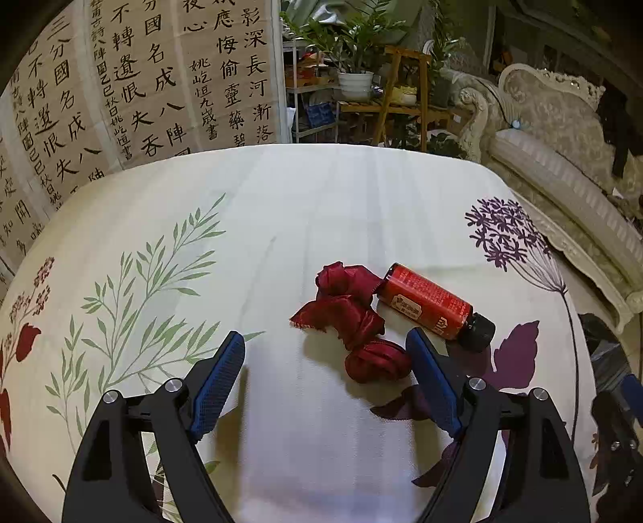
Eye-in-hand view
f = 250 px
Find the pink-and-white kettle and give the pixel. Pink-and-white kettle not visible.
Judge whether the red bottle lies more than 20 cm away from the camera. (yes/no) No.
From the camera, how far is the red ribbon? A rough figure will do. 11 cm.
